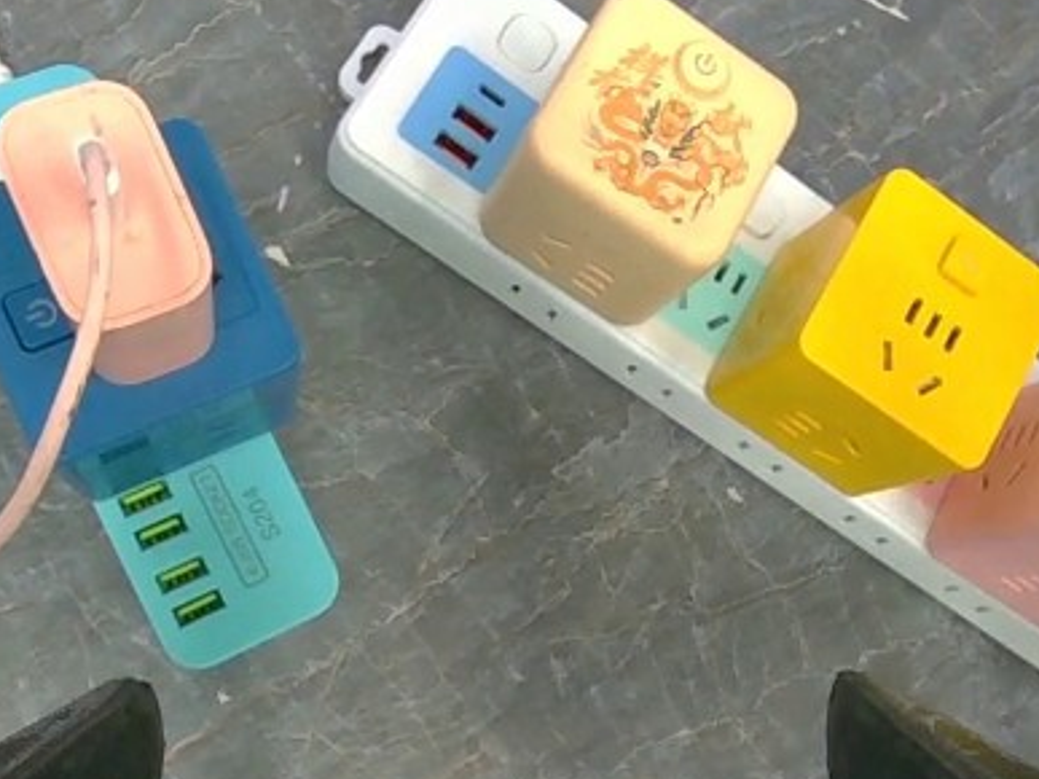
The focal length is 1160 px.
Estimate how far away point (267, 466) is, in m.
0.30
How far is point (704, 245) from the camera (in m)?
0.28
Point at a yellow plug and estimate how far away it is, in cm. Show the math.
Position in the image: (892, 329)
Endpoints: (809, 466), (970, 219)
Size in the image = sqrt((970 - 809)**2 + (466 - 219)**2) = 295 px
Actual size ~ 7.7 cm
Distance from the camera = focal length * actual size / size in the image = 1160 * 7.7 / 295 = 30.3 cm
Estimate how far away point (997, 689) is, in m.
0.39
